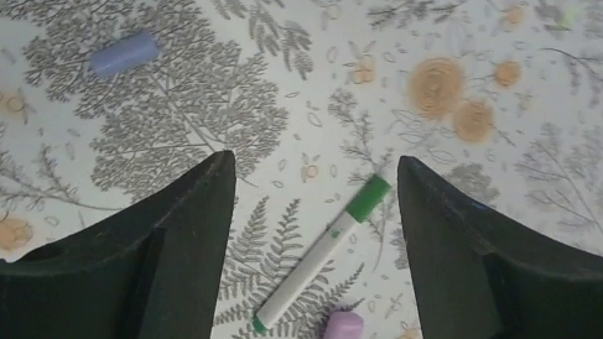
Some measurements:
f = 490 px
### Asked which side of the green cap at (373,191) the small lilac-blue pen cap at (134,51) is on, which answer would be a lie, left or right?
right

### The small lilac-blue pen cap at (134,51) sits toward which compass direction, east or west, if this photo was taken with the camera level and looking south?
east

